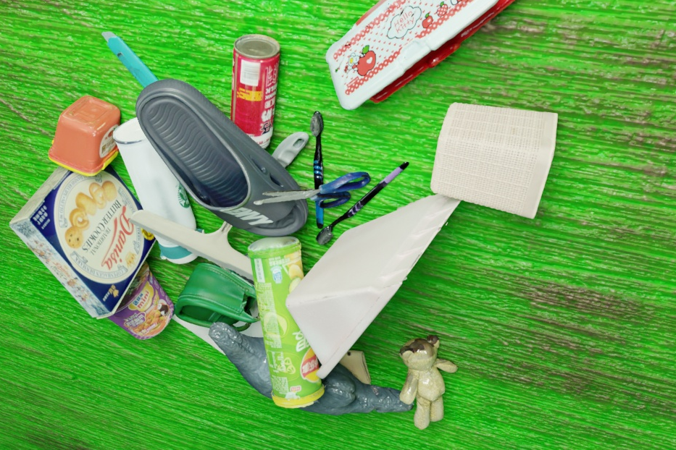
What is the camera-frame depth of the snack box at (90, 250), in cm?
94.0
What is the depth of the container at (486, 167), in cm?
71.4
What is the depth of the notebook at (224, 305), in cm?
108.3
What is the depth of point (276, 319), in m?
0.848
